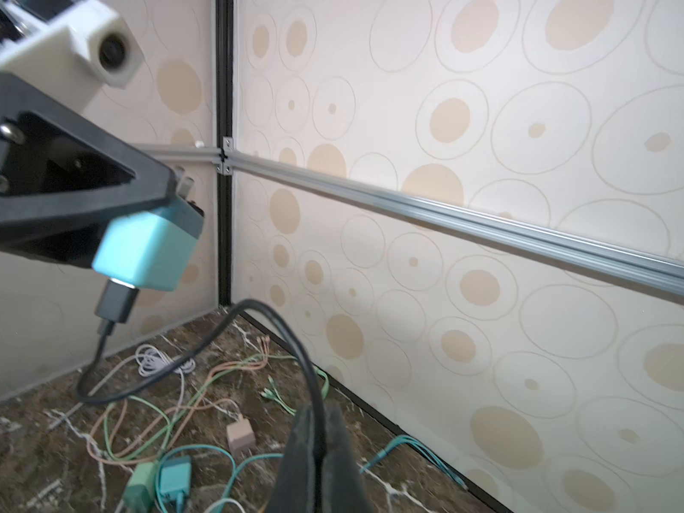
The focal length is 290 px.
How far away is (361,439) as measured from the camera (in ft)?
1.844

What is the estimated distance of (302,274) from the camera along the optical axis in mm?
709

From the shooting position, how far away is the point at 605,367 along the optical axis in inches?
16.41

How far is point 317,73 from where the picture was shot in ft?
1.823

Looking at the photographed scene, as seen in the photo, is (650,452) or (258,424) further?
(258,424)

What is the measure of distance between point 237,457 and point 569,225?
1.986 ft

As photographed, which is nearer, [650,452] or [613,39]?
[613,39]

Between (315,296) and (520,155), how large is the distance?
0.476 metres

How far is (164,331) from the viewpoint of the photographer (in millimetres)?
707

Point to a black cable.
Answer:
(291,340)

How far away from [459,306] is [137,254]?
49.2 centimetres

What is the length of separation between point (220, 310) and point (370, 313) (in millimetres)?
475

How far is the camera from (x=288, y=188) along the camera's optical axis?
0.668m

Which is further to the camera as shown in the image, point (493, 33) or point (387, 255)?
point (387, 255)

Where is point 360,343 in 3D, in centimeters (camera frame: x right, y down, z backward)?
(3.9, 18.3, -65.3)

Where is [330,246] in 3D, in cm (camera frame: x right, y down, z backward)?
(-2.8, -2.0, -64.0)

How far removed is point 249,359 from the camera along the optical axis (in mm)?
682

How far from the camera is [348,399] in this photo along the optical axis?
0.644m
